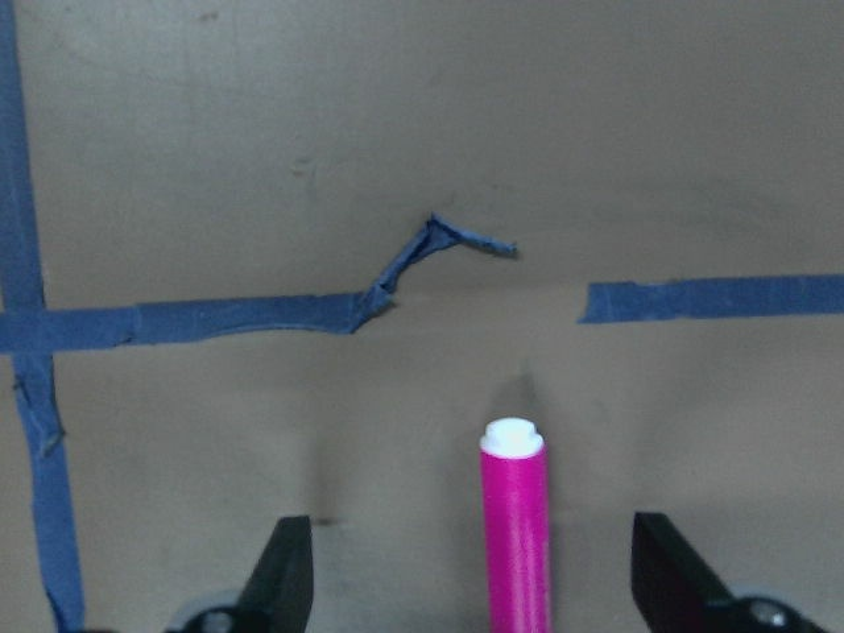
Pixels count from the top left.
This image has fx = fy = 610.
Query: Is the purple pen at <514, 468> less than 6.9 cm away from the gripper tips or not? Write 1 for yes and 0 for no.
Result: 1
